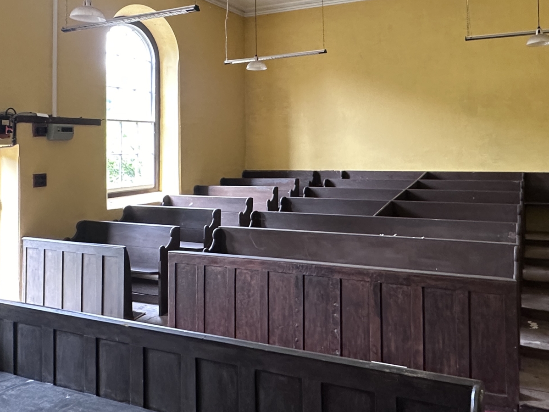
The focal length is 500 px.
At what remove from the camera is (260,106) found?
794 cm

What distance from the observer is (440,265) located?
3.19m

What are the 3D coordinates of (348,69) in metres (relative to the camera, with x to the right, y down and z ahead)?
(1.14, -2.07, 7.18)

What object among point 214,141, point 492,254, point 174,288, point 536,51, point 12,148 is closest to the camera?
point 492,254

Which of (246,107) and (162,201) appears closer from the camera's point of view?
(162,201)

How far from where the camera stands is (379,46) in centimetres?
690

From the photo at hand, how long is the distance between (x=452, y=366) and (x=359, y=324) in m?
0.57

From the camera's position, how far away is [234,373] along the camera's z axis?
2.04m

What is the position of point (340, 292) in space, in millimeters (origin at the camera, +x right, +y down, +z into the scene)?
(416, 496, 3046)

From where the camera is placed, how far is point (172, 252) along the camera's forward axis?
12.2 ft

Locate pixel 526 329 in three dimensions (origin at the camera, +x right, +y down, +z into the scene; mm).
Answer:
(1795, 862, 3453)

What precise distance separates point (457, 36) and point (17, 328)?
19.6 ft

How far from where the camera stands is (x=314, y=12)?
7359 millimetres

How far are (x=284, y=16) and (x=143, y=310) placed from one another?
16.6ft

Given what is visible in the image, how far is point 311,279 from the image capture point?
10.3 feet

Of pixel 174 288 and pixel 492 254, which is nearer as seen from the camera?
pixel 492 254

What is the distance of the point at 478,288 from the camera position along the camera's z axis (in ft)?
8.47

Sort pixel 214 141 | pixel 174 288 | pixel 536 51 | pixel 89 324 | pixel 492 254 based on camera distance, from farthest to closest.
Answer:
1. pixel 214 141
2. pixel 536 51
3. pixel 174 288
4. pixel 492 254
5. pixel 89 324

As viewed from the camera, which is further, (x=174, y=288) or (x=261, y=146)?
(x=261, y=146)

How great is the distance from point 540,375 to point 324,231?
5.93ft

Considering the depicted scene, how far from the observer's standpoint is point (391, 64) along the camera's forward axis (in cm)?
684

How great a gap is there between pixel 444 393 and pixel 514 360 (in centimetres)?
121

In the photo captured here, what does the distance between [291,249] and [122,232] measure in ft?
6.27
